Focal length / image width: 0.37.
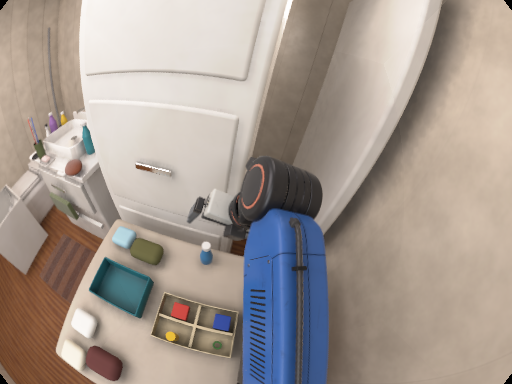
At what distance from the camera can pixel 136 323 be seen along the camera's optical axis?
1.221 feet

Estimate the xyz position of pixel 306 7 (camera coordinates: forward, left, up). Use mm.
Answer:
(893, -377, 1377)

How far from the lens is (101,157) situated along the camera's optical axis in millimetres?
532

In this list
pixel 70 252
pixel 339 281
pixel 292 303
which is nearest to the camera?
pixel 292 303

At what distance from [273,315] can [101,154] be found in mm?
738

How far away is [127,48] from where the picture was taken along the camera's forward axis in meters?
0.29

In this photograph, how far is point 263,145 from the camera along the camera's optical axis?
1.78 m

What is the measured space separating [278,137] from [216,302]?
150.8 centimetres

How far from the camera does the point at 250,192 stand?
0.22 meters

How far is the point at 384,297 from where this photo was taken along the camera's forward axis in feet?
1.34

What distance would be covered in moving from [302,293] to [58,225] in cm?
231.2

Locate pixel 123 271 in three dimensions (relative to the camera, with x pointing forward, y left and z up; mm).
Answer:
(466, 426, -256)

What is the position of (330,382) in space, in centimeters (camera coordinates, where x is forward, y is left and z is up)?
(41.3, -28.3, -72.4)

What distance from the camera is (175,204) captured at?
643 millimetres

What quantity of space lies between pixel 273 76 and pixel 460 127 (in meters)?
1.38

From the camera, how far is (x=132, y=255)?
19.48 inches

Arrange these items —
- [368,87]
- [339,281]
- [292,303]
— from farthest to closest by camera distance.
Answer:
[339,281] > [368,87] > [292,303]

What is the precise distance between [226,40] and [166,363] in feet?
2.58

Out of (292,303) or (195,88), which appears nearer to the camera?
(292,303)

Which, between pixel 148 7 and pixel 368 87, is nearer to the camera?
pixel 148 7

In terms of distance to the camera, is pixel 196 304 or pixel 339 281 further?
pixel 339 281

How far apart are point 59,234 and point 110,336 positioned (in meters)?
1.71

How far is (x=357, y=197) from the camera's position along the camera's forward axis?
0.73 metres
